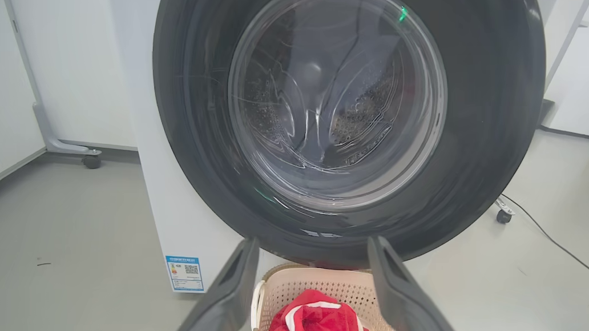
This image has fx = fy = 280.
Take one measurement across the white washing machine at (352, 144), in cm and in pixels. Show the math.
Physical size ≈ 52.8 cm
Endpoints: (137, 144), (528, 144)
Size in the image = 528 − 137 = 391 px
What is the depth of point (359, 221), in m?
0.448
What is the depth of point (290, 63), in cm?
40.5
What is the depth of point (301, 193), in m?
0.478
